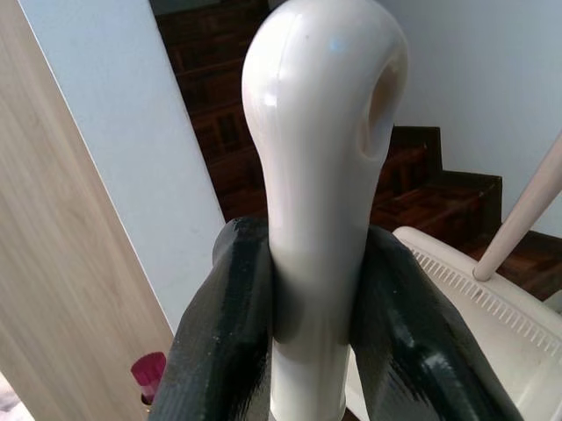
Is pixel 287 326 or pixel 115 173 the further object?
pixel 115 173

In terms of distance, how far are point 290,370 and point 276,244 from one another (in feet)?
0.121

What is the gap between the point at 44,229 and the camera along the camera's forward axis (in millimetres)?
881

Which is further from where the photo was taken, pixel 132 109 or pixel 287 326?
pixel 132 109

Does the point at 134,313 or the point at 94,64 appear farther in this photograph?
the point at 134,313

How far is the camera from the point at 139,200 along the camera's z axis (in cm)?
53.7

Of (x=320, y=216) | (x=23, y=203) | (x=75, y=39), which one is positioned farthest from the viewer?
(x=23, y=203)

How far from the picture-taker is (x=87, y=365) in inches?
38.99

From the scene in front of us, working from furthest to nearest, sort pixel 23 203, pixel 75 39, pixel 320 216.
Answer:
pixel 23 203 > pixel 75 39 > pixel 320 216

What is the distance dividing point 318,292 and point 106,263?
1.010 meters

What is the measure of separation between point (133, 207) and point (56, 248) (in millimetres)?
514

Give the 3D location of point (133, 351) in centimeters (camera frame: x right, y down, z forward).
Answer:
(-43.8, 41.7, 103.3)

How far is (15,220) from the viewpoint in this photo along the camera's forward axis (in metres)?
0.856

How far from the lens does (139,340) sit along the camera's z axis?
103.4 centimetres

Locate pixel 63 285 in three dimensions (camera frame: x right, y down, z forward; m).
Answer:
(-0.572, 0.202, 0.925)

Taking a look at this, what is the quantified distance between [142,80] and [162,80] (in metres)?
0.026

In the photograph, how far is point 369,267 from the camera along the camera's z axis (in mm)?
73

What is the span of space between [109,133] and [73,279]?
60.1 centimetres

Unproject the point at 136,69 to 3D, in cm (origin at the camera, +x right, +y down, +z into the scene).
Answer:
(-20.4, -19.1, 49.5)

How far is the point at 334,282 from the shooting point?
0.240ft

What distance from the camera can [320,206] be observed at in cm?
6.5

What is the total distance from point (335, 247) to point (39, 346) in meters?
1.139

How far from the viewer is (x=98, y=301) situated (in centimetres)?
96.6
